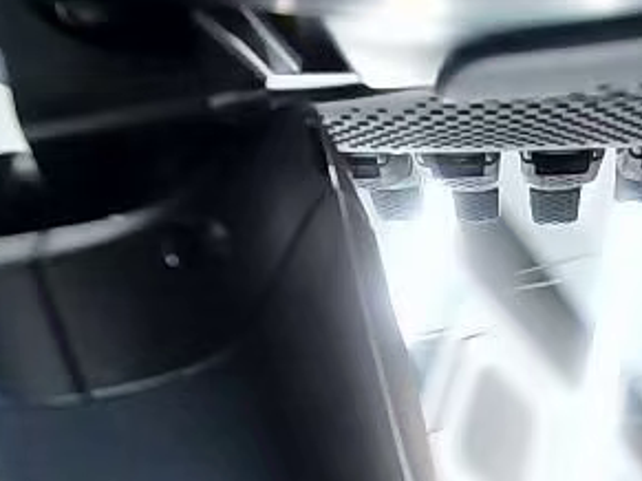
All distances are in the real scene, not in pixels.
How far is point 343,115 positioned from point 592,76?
0.033 m

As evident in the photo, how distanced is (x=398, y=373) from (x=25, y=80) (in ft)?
0.144

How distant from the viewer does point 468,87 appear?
0.067 meters

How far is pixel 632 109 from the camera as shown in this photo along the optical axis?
2.93 inches

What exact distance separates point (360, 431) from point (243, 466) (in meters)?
0.012

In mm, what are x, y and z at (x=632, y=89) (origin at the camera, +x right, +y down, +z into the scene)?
(31, -15, 64)

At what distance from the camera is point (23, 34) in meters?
0.057

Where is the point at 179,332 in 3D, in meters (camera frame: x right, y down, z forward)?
(-0.010, 0.007, 0.053)

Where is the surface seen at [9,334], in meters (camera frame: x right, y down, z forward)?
(-0.022, 0.007, 0.054)

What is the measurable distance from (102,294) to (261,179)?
15mm

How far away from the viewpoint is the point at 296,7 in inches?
2.24

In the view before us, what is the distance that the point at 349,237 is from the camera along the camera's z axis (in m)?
0.067

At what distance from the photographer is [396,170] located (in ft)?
0.409

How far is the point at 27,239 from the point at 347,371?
0.027 metres

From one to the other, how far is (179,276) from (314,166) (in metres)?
0.018

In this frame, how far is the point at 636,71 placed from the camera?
0.191 ft

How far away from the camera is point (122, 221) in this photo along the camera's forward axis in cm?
5.3

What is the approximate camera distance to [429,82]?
69 millimetres
